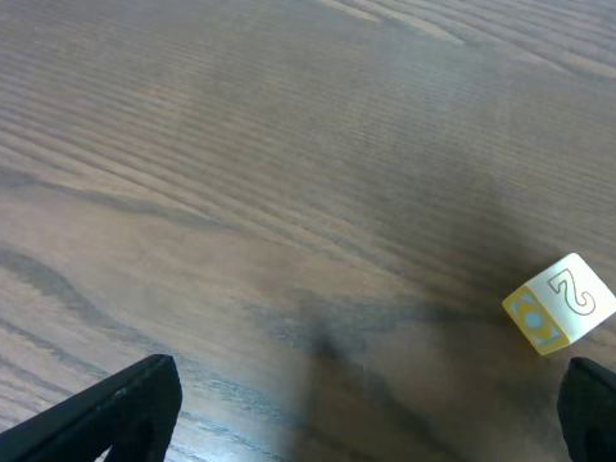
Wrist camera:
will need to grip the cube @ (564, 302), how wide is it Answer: Around 4.0 cm across.
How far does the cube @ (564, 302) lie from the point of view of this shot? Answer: Its depth is about 17.1 cm.
